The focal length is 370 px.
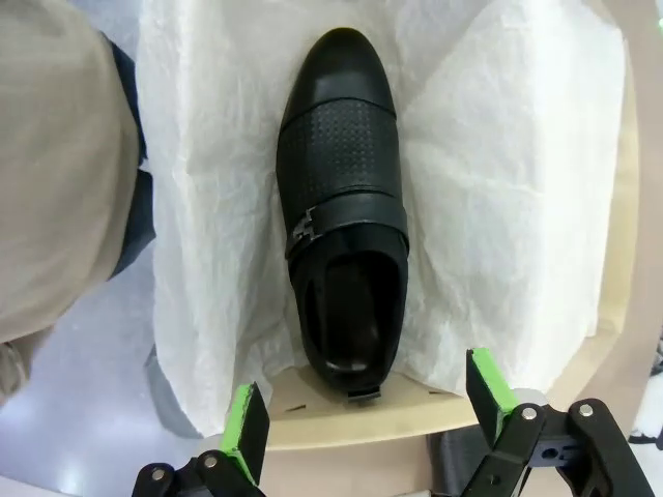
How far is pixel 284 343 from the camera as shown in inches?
12.06

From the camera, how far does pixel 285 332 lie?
0.305 meters

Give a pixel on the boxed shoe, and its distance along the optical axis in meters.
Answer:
[342, 207], 0.220 meters

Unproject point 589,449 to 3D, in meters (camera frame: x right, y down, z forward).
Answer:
(0.064, 0.046, 0.072)

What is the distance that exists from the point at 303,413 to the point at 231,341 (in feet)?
0.253

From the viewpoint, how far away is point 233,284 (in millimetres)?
224

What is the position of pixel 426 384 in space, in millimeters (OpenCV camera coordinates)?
(70, 92, 284)

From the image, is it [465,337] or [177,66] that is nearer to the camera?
[177,66]

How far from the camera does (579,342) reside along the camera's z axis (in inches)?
12.75

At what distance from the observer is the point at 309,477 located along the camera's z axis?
371 millimetres

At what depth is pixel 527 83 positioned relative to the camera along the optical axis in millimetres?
190

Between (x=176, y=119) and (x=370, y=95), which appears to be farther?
(x=370, y=95)

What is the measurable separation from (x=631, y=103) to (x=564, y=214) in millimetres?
201

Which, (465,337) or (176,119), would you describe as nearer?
(176,119)

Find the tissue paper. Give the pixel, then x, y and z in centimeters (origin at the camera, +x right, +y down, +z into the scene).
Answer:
(497, 186), at (10.2, -5.3, 22.1)

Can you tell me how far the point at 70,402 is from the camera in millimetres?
1207

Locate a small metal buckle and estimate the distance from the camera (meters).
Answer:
(303,227), 0.228 meters

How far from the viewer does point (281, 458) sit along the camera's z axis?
0.360 m

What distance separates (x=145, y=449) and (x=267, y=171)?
1.514 meters

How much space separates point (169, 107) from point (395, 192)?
0.474ft
